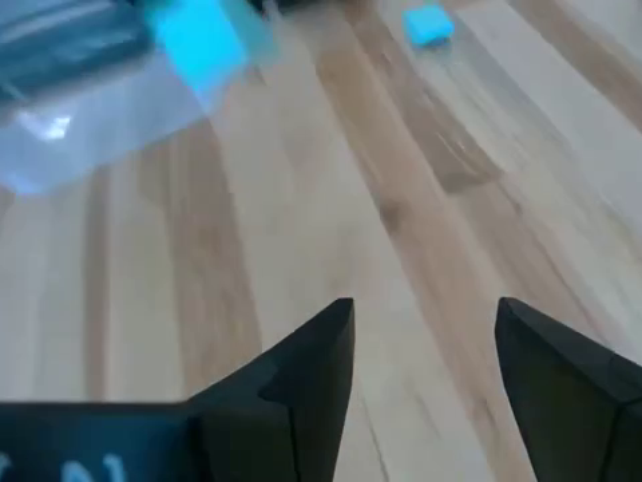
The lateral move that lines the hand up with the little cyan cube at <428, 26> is 0.021 meters right.
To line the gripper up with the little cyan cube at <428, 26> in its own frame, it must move 0.094 meters up.
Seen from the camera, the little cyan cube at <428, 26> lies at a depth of 0.328 meters.
